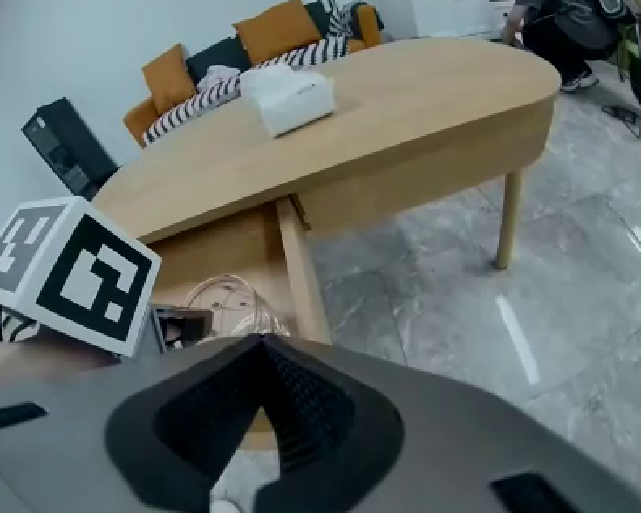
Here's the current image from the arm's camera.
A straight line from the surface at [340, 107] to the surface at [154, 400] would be 15 inches long.
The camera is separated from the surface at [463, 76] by 12 inches.
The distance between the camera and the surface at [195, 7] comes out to 43 inches.
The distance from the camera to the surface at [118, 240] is 4 inches.
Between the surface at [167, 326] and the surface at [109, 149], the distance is 110 inches.
